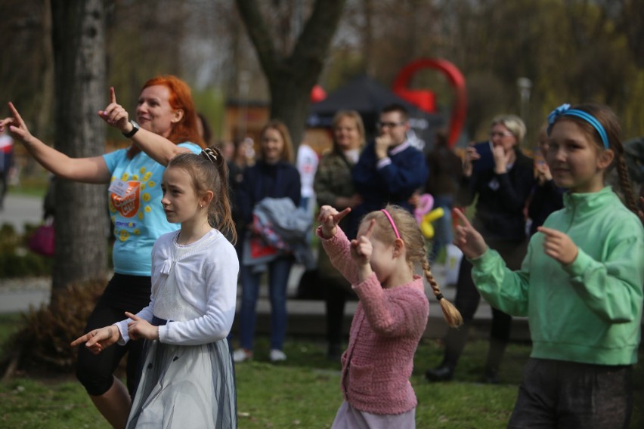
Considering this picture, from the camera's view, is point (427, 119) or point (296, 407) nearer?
point (296, 407)

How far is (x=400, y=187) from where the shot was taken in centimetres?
1315

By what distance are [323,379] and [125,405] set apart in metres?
4.74

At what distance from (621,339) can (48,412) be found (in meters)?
5.76

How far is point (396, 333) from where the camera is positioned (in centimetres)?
655

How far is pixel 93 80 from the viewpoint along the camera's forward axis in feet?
44.8

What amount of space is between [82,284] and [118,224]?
17.2 ft

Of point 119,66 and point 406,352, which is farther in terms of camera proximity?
point 119,66

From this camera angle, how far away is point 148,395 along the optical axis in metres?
7.14

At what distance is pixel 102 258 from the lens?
14.0m

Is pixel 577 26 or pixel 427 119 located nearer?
pixel 427 119

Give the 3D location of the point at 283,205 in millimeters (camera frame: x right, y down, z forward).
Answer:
(-307, -76, 14505)

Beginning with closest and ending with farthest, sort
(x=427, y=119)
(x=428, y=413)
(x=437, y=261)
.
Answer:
(x=428, y=413), (x=437, y=261), (x=427, y=119)

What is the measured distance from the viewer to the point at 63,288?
13639 mm

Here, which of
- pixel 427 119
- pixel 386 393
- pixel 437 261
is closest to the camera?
pixel 386 393

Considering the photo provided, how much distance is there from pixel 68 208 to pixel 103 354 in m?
5.70

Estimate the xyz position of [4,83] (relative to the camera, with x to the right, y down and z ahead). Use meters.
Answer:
(-12.04, -4.98, 68.35)

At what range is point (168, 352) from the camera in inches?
280

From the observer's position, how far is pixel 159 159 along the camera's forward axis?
8.03 meters

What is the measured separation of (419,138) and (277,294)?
26857mm

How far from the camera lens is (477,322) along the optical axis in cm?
1512

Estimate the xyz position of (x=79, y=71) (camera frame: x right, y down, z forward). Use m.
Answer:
(-1.83, -1.08, 13.62)

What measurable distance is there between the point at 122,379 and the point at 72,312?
60 centimetres
